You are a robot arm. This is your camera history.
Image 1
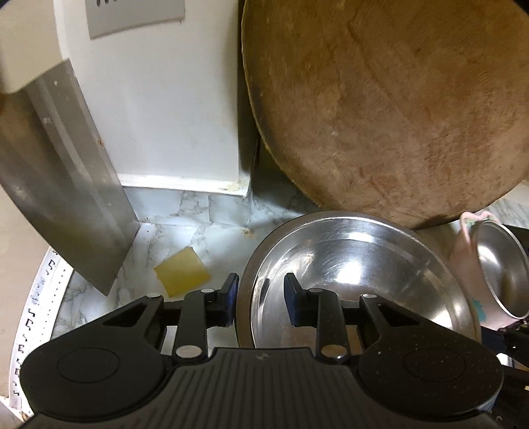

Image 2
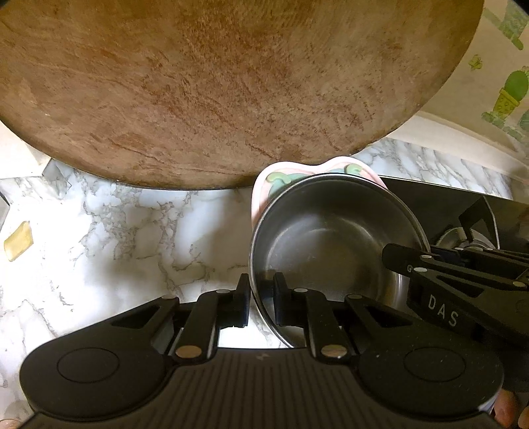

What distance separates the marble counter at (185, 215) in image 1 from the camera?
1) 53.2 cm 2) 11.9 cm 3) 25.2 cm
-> 3)
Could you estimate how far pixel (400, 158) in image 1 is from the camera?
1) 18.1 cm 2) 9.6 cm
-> 1)
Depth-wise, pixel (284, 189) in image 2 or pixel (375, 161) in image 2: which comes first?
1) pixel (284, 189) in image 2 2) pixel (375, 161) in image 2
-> 1)
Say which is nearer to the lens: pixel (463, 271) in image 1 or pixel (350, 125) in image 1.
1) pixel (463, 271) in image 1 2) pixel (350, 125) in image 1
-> 2)
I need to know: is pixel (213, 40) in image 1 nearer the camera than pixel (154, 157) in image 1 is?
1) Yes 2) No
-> 1)
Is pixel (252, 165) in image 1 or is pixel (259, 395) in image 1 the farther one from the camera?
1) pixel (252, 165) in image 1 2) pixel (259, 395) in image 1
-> 1)
